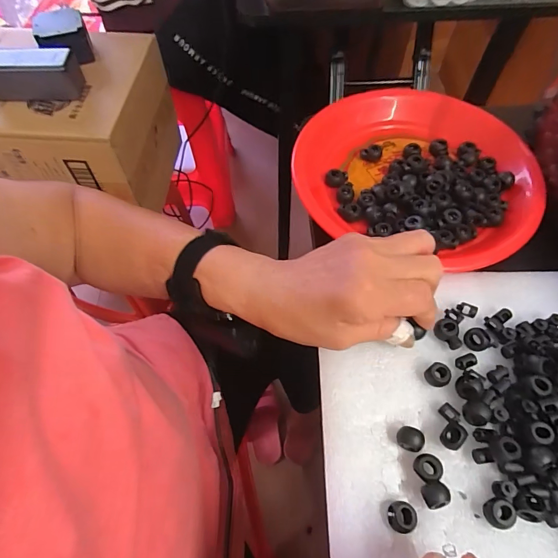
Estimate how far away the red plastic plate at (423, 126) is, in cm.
38.0
